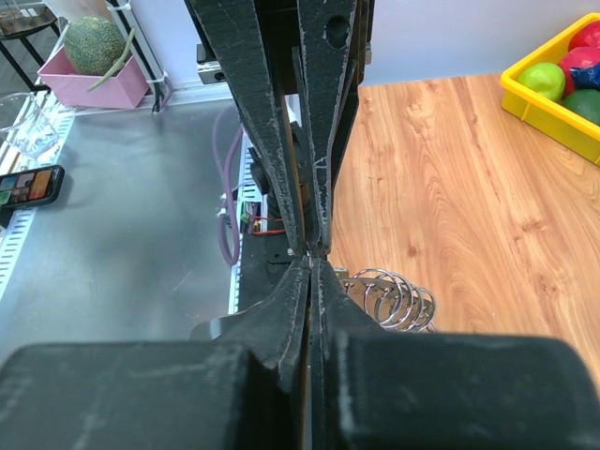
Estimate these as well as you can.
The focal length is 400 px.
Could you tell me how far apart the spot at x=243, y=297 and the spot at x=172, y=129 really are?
~36.4 centimeters

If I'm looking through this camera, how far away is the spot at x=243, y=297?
~53.3 centimeters

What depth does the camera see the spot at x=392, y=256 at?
~54.0 centimeters

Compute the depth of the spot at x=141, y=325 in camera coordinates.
~53.1 centimeters

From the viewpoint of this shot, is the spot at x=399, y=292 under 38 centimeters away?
No

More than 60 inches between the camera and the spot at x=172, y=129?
No

